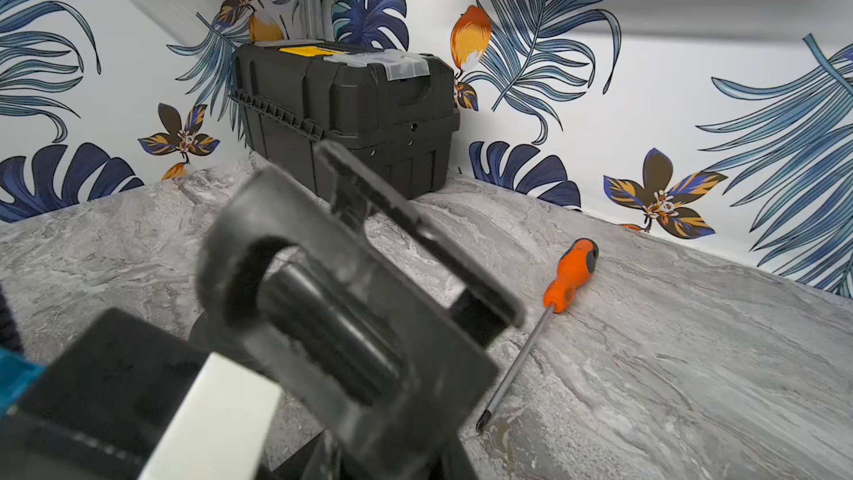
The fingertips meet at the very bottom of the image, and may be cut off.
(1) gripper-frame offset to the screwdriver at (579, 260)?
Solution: Right by 190 mm, down by 114 mm and forward by 282 mm.
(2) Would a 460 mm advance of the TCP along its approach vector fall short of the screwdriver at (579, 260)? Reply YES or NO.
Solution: NO.
